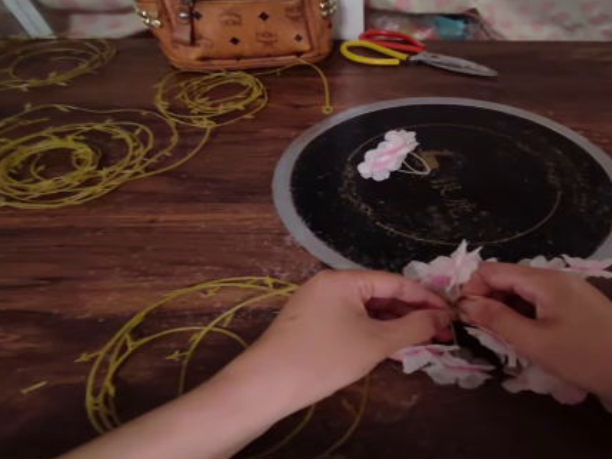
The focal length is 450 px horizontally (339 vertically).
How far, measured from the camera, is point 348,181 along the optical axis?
0.39 meters

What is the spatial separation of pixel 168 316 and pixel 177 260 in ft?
0.19

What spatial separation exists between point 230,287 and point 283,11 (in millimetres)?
381

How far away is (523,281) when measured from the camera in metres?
0.23

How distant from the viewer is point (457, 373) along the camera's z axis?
25.0 centimetres

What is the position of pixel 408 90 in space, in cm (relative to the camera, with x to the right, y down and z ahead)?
(11.8, -21.1, 48.4)

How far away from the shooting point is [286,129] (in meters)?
0.45

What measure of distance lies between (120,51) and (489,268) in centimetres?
59.3

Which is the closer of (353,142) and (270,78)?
(353,142)

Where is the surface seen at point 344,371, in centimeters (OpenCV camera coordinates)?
(2.0, 8.9, 21.9)

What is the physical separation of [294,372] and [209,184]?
0.25 m

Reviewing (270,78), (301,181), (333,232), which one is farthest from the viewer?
(270,78)

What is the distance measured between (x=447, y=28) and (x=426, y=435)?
0.70m

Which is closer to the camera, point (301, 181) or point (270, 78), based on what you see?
point (301, 181)

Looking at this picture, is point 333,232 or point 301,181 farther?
point 301,181

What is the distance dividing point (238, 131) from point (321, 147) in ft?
0.29

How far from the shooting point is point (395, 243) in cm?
34.2

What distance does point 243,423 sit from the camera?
0.21m

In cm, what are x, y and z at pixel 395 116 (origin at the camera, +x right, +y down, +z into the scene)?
(9.5, -15.8, 45.1)

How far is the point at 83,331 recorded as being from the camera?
327 mm

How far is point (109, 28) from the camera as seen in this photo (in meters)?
0.75

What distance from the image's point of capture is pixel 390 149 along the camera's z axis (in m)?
0.37

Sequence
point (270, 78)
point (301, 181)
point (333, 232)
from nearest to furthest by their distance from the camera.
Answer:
point (333, 232)
point (301, 181)
point (270, 78)
